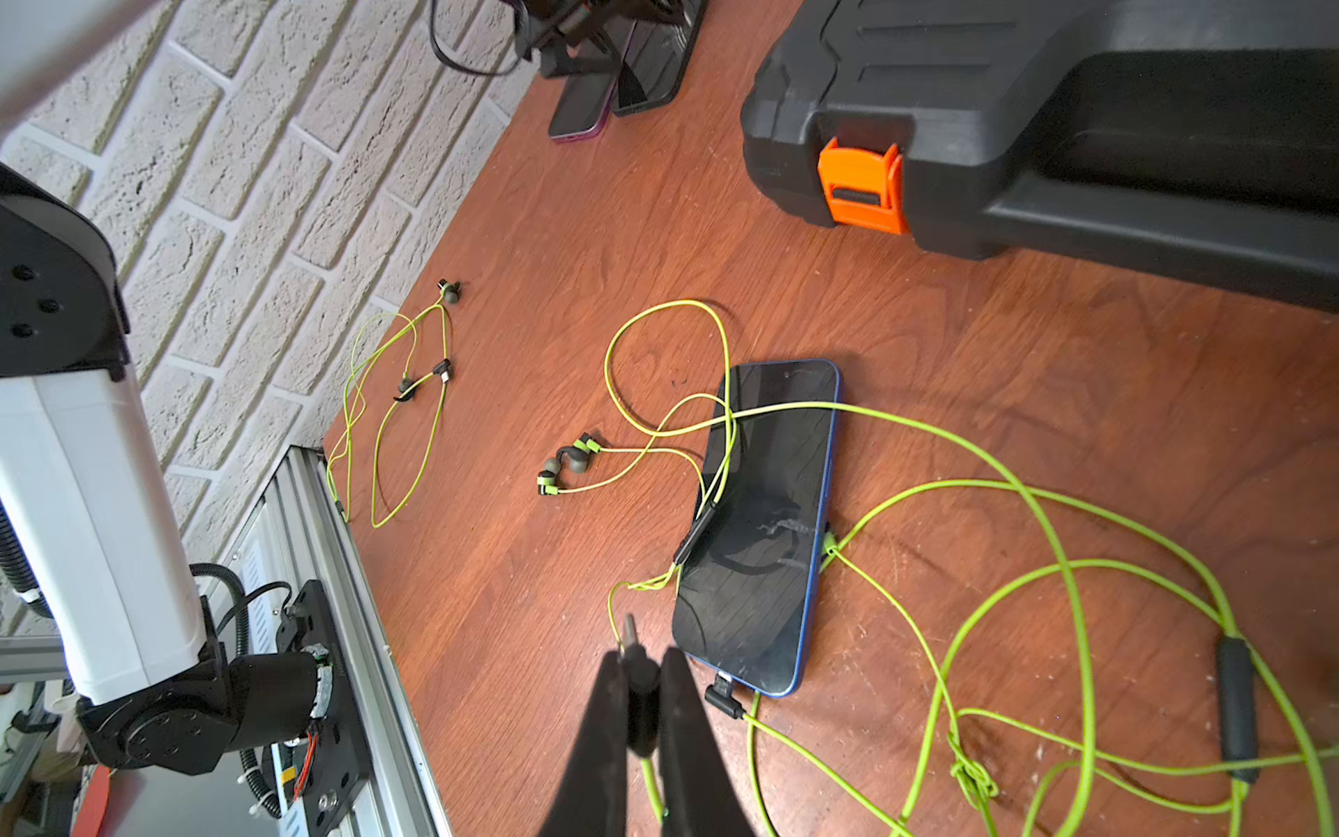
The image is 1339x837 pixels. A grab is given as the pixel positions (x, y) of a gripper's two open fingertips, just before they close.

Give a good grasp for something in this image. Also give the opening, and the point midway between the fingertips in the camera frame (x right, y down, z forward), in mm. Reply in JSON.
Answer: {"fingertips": [[553, 534], [580, 405]], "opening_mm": 83, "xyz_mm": [-54, 36, 320]}

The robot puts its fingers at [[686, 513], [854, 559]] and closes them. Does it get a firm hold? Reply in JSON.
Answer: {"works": true}

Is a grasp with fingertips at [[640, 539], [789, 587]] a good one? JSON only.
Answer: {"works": false, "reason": "finger_hits_object"}

